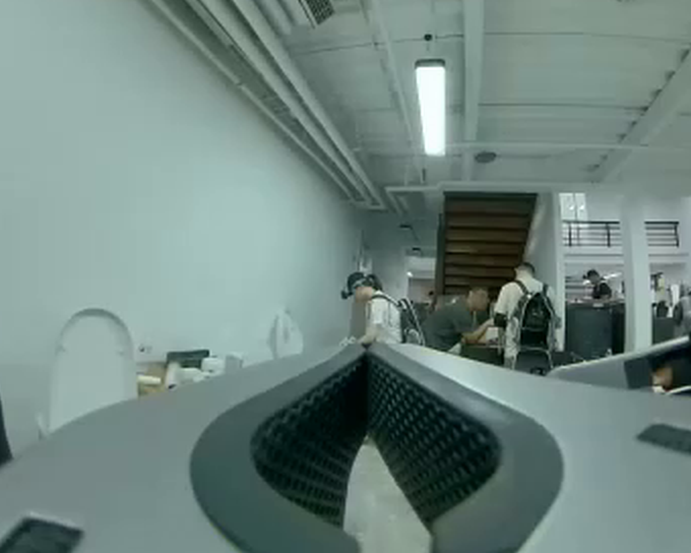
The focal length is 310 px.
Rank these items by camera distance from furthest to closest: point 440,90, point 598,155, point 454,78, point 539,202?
point 539,202, point 598,155, point 454,78, point 440,90

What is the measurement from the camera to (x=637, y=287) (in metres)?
2.575

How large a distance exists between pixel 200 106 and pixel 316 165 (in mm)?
1677

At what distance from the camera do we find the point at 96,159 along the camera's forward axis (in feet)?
3.699

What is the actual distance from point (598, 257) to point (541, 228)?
111.2 cm

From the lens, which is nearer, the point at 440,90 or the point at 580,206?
the point at 440,90

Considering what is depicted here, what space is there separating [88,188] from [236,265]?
1163mm

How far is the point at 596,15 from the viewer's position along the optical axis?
1029mm

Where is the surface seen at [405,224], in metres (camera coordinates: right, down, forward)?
(0.907, -0.764, 4.530)

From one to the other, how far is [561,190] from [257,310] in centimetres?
345.8

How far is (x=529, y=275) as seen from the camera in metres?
2.379

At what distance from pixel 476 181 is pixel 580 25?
233.3cm

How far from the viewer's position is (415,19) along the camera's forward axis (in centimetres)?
142.2

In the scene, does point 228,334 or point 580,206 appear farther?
point 580,206

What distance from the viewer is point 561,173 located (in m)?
3.063

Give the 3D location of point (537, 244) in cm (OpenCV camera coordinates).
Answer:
(257.5, -31.9, 371.4)

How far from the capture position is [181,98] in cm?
147.3

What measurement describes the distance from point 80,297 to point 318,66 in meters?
2.191

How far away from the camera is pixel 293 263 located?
2944 millimetres

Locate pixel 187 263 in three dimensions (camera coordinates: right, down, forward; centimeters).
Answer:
(-94.8, -4.8, 176.7)

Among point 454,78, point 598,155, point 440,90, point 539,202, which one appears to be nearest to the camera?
point 440,90

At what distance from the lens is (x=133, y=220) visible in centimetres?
138.1

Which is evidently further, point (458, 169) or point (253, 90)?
point (458, 169)
